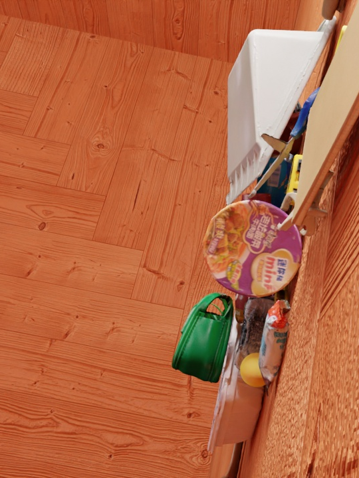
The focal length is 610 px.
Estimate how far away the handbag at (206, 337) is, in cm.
83.6
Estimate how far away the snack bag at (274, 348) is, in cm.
66.9
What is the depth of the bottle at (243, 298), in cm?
82.3
